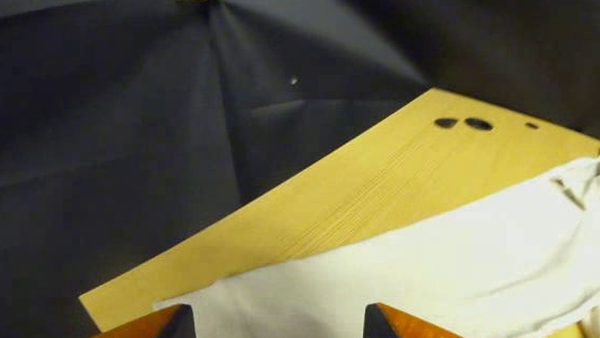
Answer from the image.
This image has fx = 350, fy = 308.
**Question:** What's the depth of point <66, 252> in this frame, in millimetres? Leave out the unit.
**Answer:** 579

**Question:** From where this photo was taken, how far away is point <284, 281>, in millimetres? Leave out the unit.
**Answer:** 255

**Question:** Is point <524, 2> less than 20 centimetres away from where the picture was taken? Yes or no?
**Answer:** no

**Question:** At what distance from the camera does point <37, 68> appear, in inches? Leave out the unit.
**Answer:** 16.8

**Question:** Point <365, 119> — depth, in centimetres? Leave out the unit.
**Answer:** 77.2

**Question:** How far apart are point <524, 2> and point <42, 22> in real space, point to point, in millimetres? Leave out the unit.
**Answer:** 805

